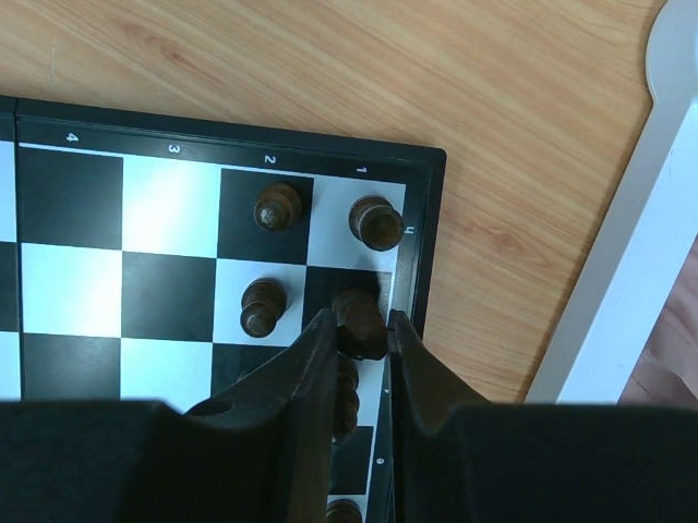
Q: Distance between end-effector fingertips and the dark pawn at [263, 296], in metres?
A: 0.035
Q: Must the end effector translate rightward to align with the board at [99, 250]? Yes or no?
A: no
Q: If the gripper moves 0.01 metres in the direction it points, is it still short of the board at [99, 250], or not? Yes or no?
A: yes
